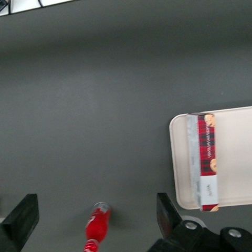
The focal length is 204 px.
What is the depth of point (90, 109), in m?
0.578
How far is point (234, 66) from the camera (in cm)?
54.2
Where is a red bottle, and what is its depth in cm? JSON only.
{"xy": [98, 227], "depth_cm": 48.2}
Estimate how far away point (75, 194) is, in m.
0.593
